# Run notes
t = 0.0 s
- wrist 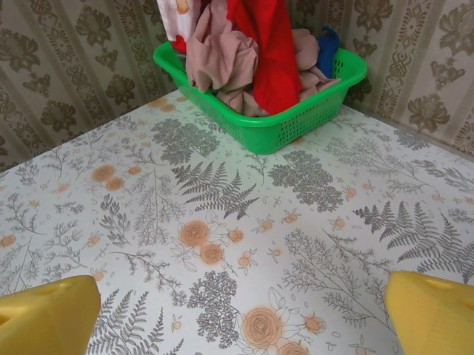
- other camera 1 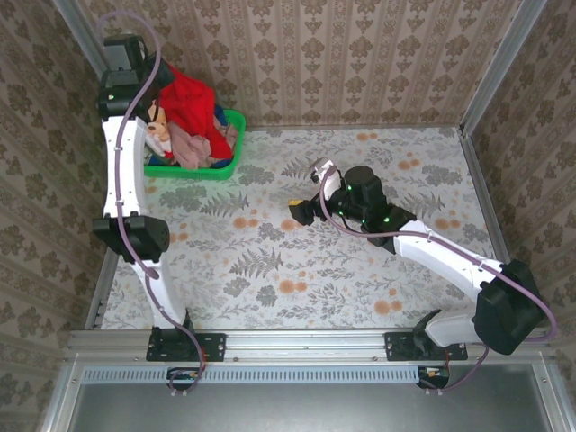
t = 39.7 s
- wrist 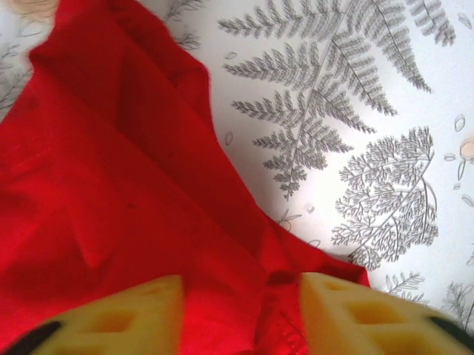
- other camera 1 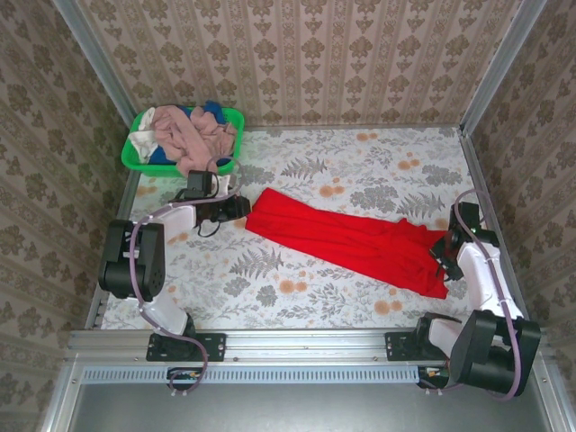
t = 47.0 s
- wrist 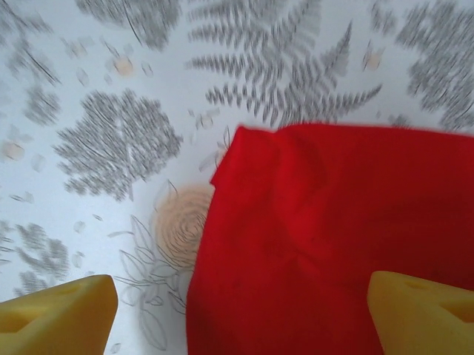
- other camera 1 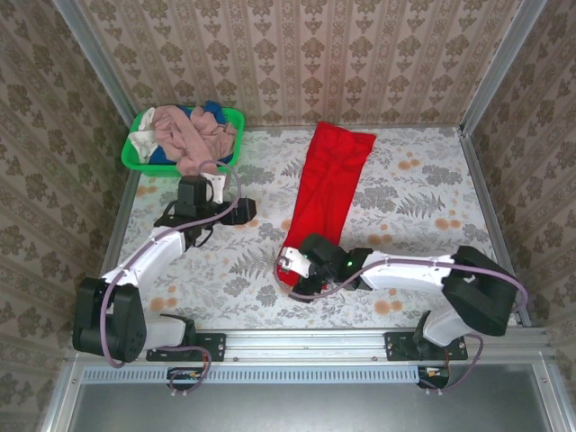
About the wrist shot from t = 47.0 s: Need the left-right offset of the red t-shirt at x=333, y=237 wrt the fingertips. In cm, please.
4.5 centimeters to the right
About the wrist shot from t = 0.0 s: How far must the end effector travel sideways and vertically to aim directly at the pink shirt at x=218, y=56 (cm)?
2.7 centimeters to the left, 5.4 centimeters up
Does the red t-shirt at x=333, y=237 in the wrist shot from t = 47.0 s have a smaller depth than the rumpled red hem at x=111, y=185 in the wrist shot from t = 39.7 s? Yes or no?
no
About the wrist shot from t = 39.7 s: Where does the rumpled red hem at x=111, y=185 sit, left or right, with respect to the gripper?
left
